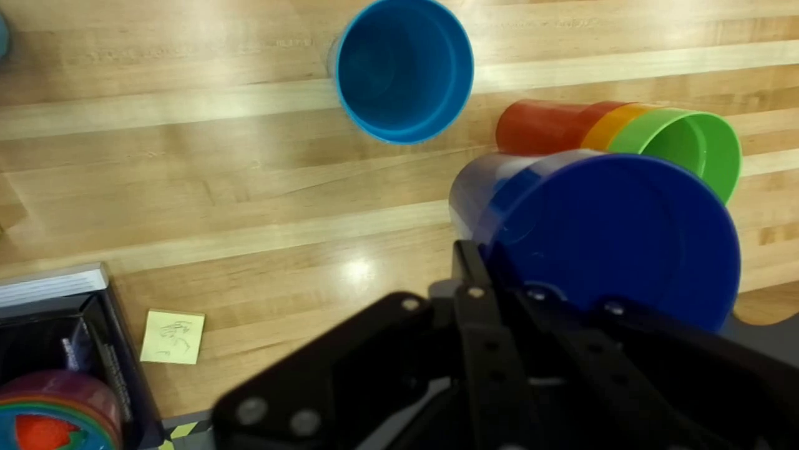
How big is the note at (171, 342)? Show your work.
True size ≈ 5.2 cm
Edges: (170, 363), (174, 312)
Size in the image = √((174 - 170)² + (363 - 312)²) = 51 px
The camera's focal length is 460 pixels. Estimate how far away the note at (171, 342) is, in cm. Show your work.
Distance from the camera = focal length · true size / size in the image = 460 · 5.2 / 51 = 46.9 cm
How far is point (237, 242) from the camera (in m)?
0.445
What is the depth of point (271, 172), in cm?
43.0
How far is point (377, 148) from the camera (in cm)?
44.8
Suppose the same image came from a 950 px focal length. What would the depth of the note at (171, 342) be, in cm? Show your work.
Distance from the camera = focal length · true size / size in the image = 950 · 5.2 / 51 = 96.9 cm
